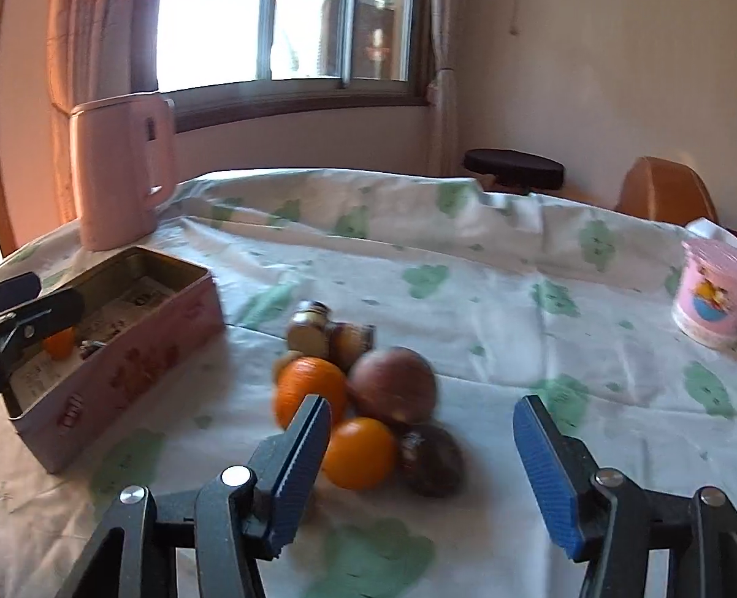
Q1. Are the camera and the surface at (382, 492) separated by more than 8.2 centimetres?
A1. Yes

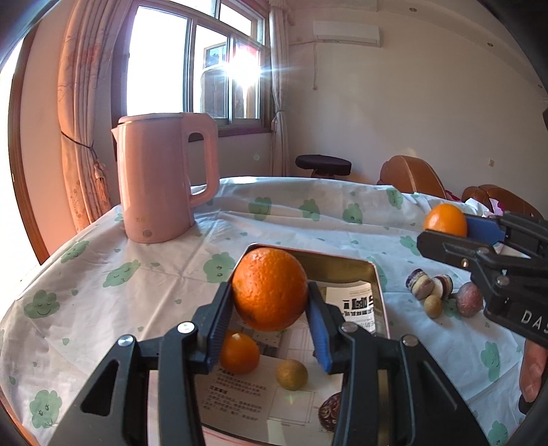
Q2. Are the camera and the cloth-covered table at (137, 281) separated by more than 58 centimetres?
A2. No

